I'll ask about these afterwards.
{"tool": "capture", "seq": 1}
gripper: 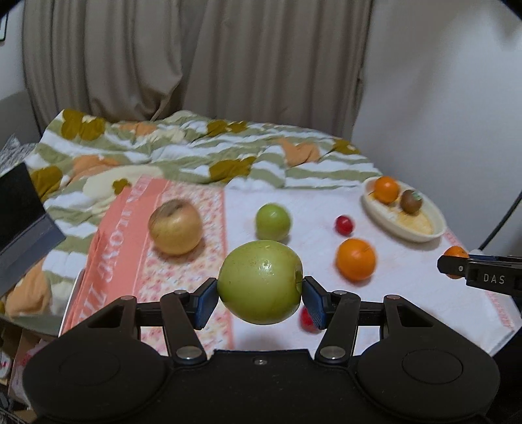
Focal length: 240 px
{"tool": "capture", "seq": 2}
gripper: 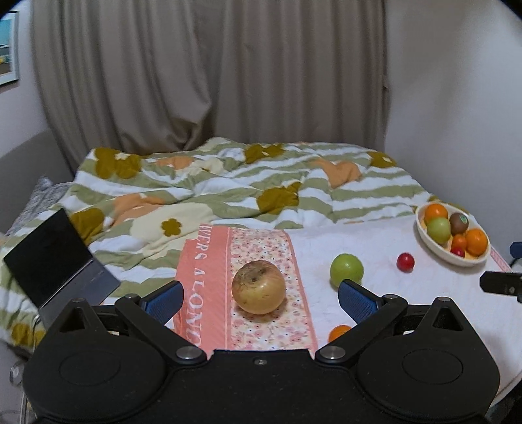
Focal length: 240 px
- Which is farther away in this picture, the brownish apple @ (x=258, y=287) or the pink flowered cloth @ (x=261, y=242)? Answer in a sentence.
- That would be the pink flowered cloth.
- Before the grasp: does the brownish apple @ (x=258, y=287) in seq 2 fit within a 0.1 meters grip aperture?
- Yes.
